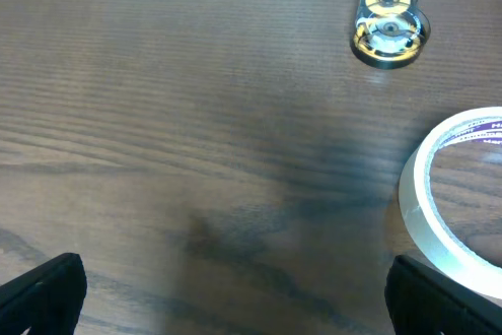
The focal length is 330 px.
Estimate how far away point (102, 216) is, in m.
0.195
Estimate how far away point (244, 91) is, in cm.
22.0
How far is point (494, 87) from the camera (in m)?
0.198
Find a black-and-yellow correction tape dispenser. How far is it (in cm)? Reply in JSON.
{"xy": [393, 28], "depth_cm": 21.2}
